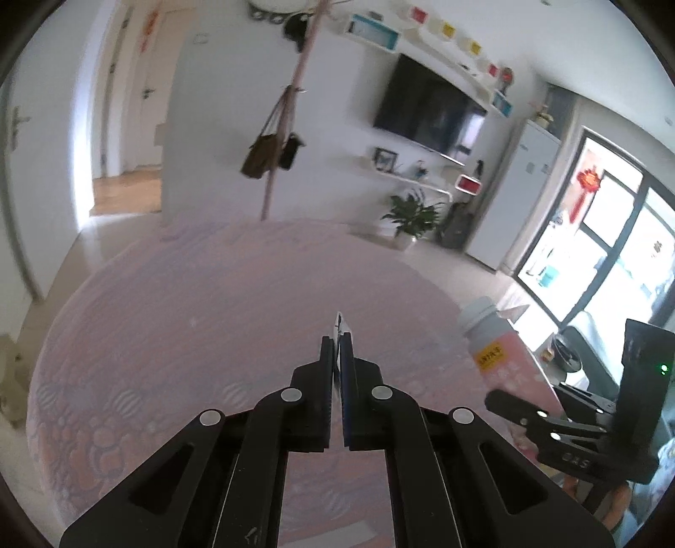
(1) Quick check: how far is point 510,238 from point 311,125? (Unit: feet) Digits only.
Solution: 7.2
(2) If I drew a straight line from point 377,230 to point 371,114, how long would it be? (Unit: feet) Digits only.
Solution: 3.2
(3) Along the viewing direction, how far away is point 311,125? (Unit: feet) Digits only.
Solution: 4.7
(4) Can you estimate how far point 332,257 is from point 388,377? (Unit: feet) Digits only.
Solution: 0.7
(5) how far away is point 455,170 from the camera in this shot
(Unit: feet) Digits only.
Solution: 6.6
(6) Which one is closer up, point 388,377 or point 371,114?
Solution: point 388,377
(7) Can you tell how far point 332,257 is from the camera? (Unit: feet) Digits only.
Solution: 1.3
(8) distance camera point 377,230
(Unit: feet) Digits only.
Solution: 7.2
